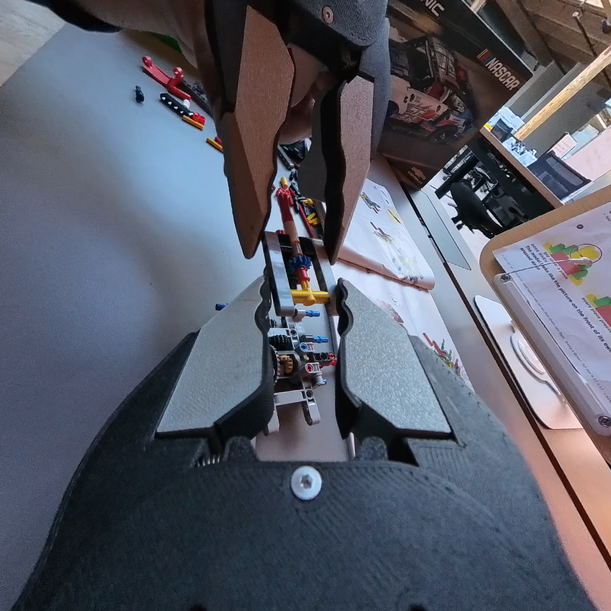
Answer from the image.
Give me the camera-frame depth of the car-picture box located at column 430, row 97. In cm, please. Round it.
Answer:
56cm
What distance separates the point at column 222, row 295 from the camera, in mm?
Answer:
209mm
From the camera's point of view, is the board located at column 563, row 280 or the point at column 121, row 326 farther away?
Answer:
the board located at column 563, row 280
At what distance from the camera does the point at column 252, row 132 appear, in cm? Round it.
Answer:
12cm
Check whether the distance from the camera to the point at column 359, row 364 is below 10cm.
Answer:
yep
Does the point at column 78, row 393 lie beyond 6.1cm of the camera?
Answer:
yep
